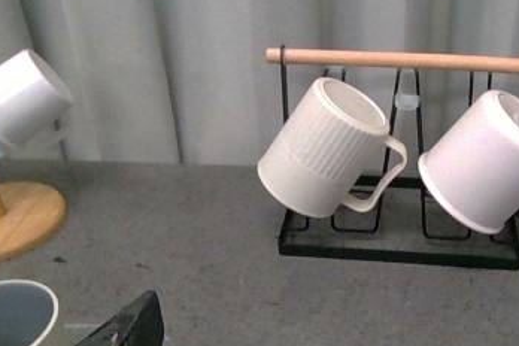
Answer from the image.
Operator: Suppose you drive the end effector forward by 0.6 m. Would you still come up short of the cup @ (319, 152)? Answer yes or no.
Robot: no
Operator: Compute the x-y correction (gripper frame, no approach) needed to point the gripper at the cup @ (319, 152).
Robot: left: 1.2 in, down: 6.1 in
